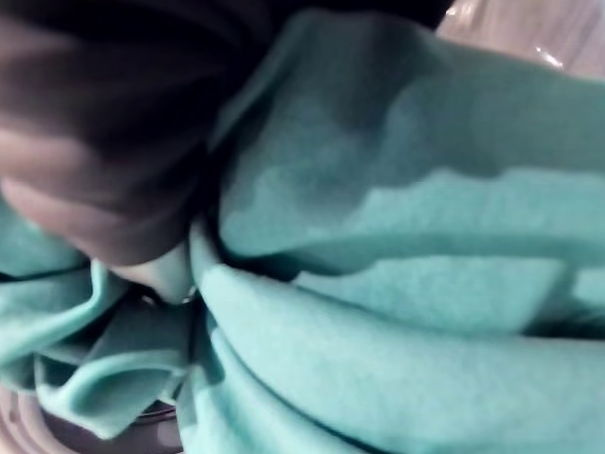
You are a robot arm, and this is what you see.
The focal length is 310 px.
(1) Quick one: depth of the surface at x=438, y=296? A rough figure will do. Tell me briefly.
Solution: Roughly 0.07m from the viewpoint.
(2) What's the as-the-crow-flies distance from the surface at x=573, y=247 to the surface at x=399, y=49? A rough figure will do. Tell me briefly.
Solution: Just about 0.06m.
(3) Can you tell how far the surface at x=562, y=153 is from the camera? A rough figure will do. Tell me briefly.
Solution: About 0.07m from the camera.
